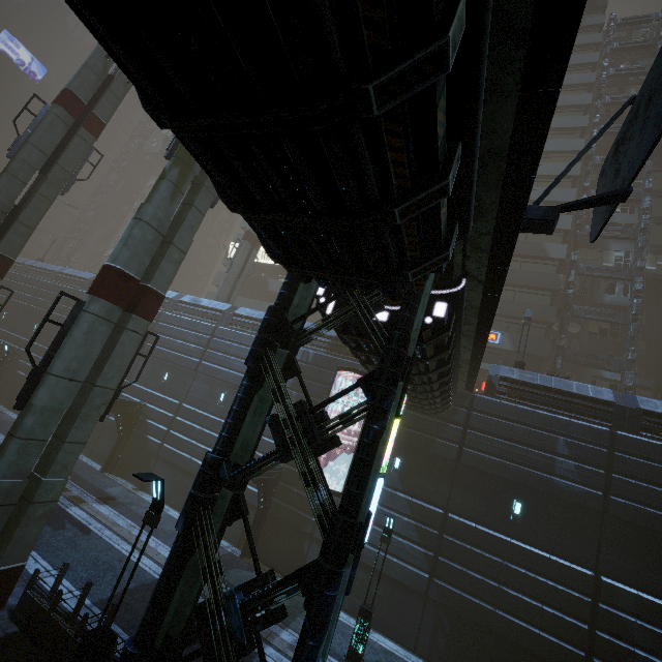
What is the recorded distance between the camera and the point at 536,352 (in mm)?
26031

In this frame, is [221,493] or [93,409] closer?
[221,493]

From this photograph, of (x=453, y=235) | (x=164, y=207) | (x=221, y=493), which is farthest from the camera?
(x=164, y=207)

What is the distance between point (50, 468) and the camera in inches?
391

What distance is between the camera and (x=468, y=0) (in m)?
2.72

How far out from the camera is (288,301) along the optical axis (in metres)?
6.90

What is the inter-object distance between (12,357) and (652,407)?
47379mm

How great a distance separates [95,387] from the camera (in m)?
10.6

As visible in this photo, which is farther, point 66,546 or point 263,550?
point 263,550

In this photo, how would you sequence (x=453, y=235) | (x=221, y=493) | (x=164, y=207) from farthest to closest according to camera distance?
(x=164, y=207), (x=221, y=493), (x=453, y=235)

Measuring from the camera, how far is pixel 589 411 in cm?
1596

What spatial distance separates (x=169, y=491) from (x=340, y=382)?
13.2 m

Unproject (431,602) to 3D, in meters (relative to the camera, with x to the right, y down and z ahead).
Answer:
(4.57, 12.30, 14.99)

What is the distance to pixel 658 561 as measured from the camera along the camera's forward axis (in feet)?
43.4

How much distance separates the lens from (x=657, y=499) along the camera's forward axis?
45.1 feet

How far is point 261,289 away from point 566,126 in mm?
35765

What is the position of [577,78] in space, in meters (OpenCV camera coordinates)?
(25.55, -26.19, 34.28)

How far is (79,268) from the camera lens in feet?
188

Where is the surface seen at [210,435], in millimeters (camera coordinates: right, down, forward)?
(-7822, 6815, 21484)

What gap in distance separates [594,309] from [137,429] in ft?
120

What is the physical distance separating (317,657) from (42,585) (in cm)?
1183

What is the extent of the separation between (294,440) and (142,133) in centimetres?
7904

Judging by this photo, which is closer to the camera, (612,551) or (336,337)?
(612,551)
